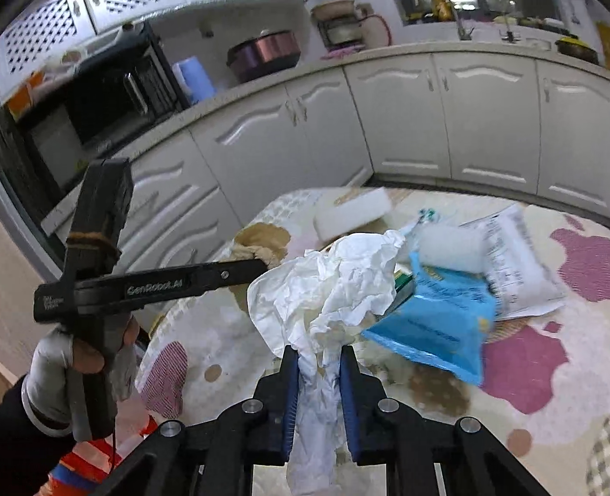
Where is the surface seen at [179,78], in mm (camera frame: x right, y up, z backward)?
(-499, 702, -835)

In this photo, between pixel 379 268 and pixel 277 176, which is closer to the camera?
pixel 379 268

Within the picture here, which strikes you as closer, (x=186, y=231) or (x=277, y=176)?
(x=186, y=231)

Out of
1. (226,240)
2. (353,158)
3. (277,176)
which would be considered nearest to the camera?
(226,240)

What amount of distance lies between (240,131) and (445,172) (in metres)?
1.005

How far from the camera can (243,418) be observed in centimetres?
6.6

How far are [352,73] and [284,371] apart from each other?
1.416 metres

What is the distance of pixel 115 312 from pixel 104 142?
746mm

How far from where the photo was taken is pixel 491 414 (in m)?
0.122

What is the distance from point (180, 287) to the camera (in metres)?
0.145

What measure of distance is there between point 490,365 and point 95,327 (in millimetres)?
283

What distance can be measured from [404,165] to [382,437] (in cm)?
146.7

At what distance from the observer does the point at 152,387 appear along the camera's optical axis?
247 mm

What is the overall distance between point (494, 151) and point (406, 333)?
1.235 metres

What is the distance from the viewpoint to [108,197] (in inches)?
5.40

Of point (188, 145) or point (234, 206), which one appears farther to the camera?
point (234, 206)

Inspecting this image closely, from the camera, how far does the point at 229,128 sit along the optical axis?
2.568ft

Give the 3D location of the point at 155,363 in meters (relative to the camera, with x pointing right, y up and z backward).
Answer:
(-0.191, -0.138, -0.277)

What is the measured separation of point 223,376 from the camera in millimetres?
230

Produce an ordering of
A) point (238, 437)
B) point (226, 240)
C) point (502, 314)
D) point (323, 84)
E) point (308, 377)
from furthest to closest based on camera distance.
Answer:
point (323, 84) → point (226, 240) → point (502, 314) → point (308, 377) → point (238, 437)

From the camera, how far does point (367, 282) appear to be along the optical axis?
0.345 feet

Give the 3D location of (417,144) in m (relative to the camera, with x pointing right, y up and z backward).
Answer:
(0.558, 0.542, -1.207)

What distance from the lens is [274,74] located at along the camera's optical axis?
0.838m
